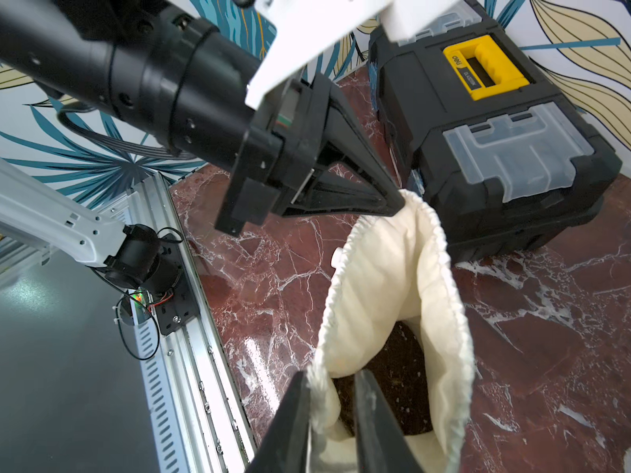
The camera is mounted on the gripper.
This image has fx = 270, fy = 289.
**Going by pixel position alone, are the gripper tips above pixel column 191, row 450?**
Yes.

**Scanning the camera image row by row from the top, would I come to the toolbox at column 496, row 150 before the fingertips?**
Yes.

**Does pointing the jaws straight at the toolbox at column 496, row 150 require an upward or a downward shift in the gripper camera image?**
Up, in the camera frame.

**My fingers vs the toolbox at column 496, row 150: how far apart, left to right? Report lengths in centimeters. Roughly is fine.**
18 centimetres right or so.

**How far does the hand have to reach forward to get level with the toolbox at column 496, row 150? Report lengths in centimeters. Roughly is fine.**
About 25 centimetres, forward only.

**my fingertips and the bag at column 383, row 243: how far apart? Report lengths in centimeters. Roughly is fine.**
It's 10 centimetres.

